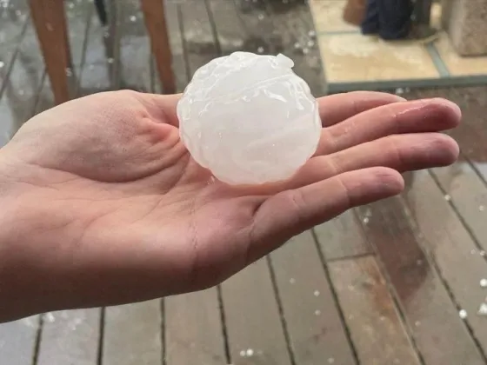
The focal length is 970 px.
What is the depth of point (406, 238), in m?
0.576
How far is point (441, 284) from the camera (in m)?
0.545
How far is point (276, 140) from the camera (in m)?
0.402
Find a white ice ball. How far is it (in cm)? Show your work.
Location: (249, 118)
Edge pixels: (181, 97), (318, 139)
Size in the image = √((318 − 181)² + (139 − 97)²) = 143 px
Actual size ≈ 6.0 cm
Depth = focal length × actual size / size in the image = 970 × 6.0 / 143 = 40.7 cm
